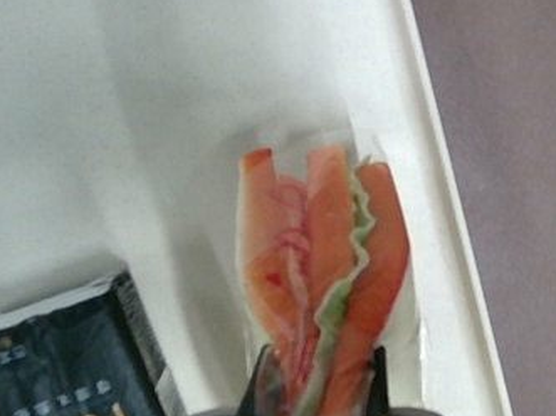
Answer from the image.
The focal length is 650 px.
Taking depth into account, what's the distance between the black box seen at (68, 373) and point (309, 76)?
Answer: roughly 128 millimeters
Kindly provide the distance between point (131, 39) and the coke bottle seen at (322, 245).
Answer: coke bottle not found
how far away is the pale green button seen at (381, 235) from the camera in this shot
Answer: can't see any pale green button
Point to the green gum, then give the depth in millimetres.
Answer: no green gum visible
